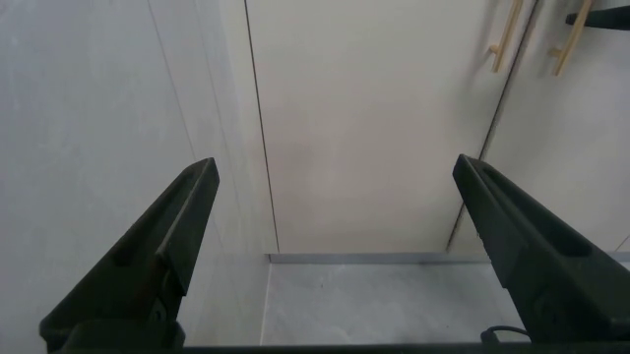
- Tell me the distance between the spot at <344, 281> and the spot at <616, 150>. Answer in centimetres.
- 62.3 cm
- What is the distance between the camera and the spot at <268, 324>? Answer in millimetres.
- 725 mm
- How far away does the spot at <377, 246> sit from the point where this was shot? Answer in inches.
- 30.8 in
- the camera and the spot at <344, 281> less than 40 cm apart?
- Nope
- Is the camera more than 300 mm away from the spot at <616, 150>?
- Yep
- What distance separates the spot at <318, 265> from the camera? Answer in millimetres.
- 842 mm
